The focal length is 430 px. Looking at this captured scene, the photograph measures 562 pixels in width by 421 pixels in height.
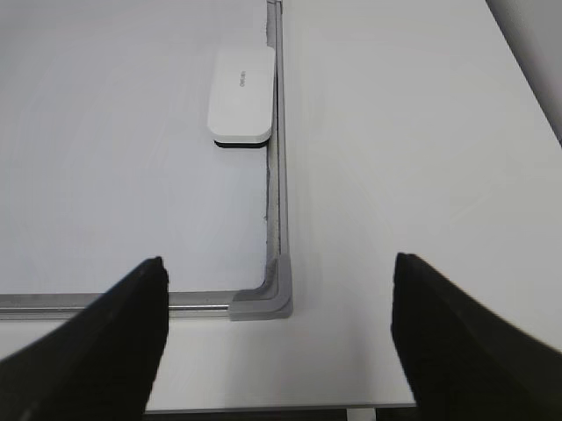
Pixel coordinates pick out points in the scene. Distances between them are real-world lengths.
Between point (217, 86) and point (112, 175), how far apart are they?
141 millimetres

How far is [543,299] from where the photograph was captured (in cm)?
33.6

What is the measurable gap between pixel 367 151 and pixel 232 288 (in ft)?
0.619

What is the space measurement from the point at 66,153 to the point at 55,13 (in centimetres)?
23.4

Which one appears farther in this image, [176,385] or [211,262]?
[211,262]

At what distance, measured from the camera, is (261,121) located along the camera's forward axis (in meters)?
0.417

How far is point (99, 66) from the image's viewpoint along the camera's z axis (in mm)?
478

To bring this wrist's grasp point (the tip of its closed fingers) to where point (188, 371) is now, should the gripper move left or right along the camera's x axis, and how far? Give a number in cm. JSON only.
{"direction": "left", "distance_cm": 6.5}

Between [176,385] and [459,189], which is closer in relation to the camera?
[176,385]

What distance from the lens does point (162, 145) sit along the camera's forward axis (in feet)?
1.364

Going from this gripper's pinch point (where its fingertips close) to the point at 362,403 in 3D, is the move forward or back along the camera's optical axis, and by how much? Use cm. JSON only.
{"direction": "forward", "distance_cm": 17.4}

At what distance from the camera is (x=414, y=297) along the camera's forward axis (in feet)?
0.329

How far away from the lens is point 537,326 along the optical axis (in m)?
0.324

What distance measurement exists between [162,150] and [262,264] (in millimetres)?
155

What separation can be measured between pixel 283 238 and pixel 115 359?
0.893 ft

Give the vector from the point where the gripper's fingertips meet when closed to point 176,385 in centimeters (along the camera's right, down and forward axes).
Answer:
(-7.3, 10.6, 17.8)

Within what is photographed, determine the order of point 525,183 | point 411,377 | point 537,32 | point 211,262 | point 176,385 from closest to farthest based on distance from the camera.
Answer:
point 411,377 < point 176,385 < point 211,262 < point 525,183 < point 537,32

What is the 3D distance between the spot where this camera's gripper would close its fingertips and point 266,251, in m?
0.231

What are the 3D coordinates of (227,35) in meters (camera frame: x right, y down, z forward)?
(-0.065, -0.189, 0.513)

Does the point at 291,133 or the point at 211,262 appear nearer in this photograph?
the point at 211,262

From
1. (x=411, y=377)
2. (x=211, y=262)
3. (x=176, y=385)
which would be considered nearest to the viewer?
(x=411, y=377)

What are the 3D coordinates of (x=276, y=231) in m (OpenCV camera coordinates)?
(-0.006, 0.031, 0.359)

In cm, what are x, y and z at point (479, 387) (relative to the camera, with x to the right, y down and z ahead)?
(3.2, 3.2, 7.1)

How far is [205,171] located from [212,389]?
187 millimetres

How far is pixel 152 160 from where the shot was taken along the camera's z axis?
404 millimetres

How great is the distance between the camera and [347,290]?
13.36 inches

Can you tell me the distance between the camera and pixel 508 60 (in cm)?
49.8
